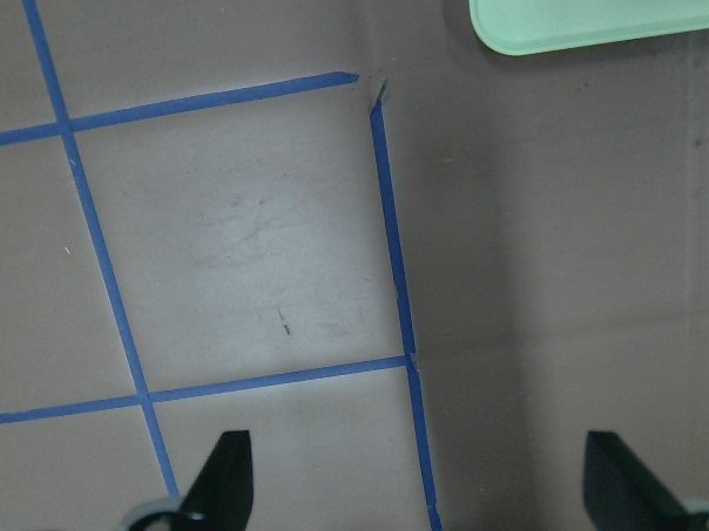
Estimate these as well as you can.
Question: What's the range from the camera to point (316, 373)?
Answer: About 50.1 cm.

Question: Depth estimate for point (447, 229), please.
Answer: About 46.0 cm.

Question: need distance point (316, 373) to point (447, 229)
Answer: About 17.6 cm.

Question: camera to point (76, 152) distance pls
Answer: About 45.0 cm.

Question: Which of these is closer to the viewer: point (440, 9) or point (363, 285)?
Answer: Point (440, 9).

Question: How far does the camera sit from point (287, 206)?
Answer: About 45.8 cm.

